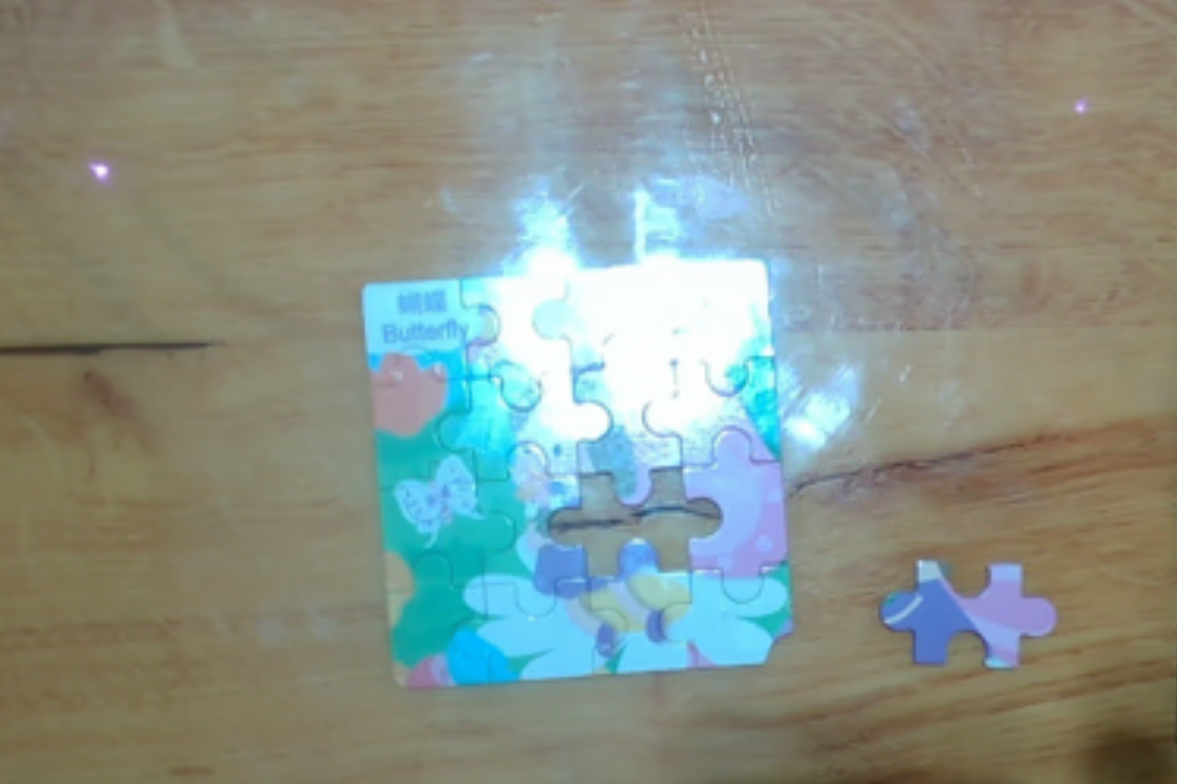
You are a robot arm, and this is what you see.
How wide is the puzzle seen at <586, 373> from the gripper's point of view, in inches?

4.7

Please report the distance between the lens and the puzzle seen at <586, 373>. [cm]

42.4

